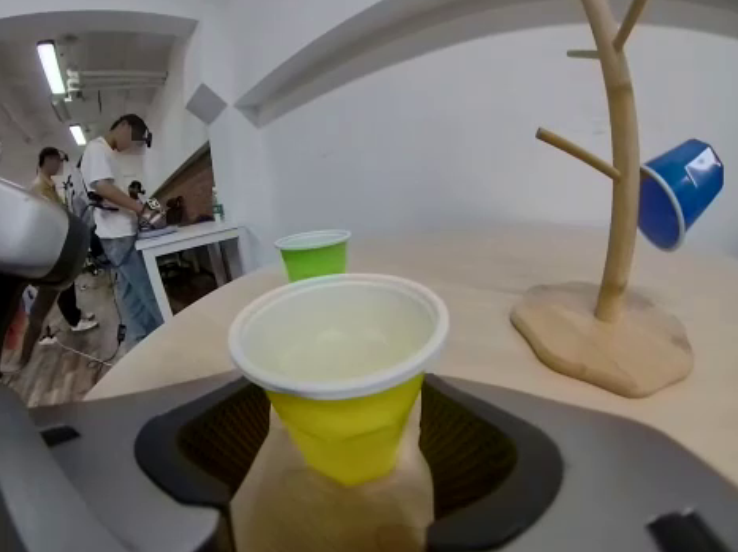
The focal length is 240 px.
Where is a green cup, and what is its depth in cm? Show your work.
Position in the image: (315, 257)
Opposite edges: (283, 259), (345, 249)
Apparent span = √((345 − 283)² + (259 − 249)²) = 63 px
True span ≈ 5.7 cm
Depth = focal length × true span ÷ apparent span = 240 × 5.7 ÷ 63 = 21.7 cm
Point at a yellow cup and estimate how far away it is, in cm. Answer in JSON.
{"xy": [339, 399], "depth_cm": 5.7}
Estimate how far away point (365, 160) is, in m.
0.957
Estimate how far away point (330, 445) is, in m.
0.070
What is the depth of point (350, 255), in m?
0.456
